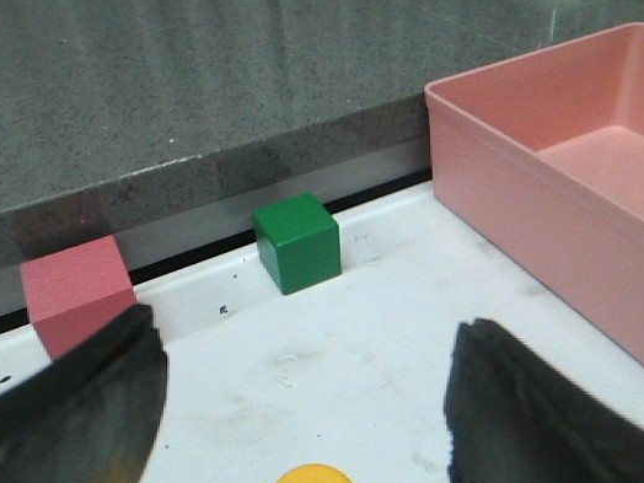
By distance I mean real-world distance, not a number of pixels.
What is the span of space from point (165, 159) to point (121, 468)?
1.136 ft

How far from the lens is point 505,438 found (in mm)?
94

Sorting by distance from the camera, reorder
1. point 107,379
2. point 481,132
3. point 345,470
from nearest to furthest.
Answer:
point 107,379 < point 345,470 < point 481,132

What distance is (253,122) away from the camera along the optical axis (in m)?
0.456

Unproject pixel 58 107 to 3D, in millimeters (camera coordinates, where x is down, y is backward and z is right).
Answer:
(-112, -499, -219)

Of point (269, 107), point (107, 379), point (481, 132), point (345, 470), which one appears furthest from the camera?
point (269, 107)

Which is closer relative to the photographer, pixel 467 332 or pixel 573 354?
pixel 467 332

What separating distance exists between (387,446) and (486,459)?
25.6cm

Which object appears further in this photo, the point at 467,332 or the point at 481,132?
the point at 481,132

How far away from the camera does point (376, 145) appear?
0.488 metres

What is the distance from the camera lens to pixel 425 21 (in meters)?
0.612

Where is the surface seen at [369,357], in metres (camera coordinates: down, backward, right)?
(0.074, -0.393, 0.030)

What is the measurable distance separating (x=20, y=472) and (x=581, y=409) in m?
0.070

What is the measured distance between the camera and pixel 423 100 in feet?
1.576

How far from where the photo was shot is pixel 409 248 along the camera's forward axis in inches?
18.56

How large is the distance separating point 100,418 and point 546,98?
0.517m

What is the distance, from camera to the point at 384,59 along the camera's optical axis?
536 mm

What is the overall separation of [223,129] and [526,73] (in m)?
0.256

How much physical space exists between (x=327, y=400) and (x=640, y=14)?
1.627 ft

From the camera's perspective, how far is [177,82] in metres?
0.526

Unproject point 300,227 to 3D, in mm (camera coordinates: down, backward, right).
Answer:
(-10, -423, -15)

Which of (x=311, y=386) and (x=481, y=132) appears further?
(x=481, y=132)

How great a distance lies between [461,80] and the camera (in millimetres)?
470
